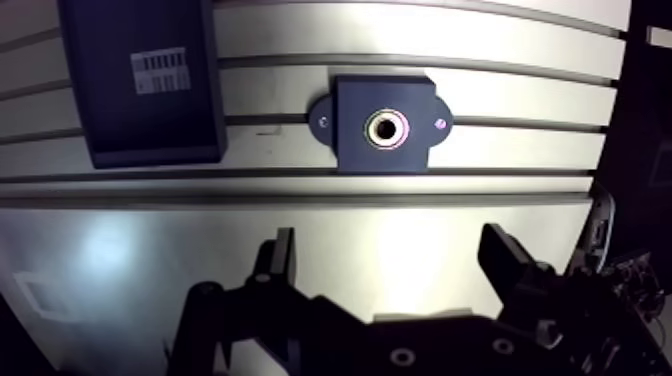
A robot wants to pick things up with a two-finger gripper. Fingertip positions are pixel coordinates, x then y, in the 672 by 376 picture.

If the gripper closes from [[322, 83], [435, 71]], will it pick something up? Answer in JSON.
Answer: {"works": true}

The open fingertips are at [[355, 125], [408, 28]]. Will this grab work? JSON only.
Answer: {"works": false, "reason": "finger_hits_object"}

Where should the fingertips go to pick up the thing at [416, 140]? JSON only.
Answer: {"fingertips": [[326, 75], [439, 85]]}

